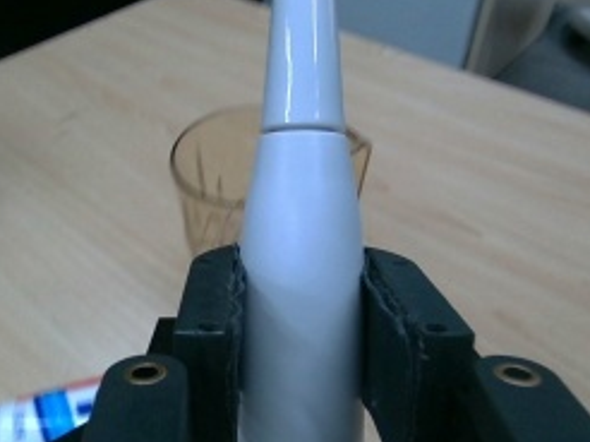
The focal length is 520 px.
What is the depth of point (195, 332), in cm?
7.4
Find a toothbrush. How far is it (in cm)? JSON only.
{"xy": [300, 241], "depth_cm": 9.2}
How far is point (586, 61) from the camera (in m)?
1.67
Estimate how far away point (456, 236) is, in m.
0.34
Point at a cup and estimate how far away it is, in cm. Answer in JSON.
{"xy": [217, 142], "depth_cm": 27.0}
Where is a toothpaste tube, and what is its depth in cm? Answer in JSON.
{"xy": [27, 421], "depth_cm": 22.5}
